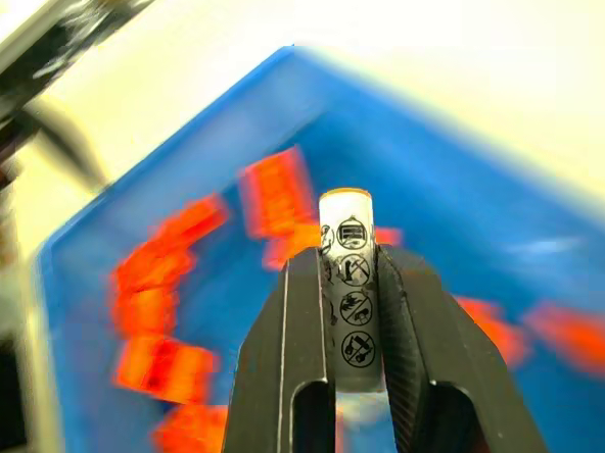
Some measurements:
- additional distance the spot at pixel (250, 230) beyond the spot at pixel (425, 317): 0.195 metres
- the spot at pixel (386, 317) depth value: 0.080 metres
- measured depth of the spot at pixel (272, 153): 0.293 metres
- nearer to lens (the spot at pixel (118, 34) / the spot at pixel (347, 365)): The spot at pixel (347, 365)
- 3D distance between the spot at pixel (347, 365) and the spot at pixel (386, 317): 0.013 metres
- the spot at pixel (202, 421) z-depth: 0.204 metres
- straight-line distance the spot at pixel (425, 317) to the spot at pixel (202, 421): 0.177 metres
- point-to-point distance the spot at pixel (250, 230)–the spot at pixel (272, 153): 0.065 metres
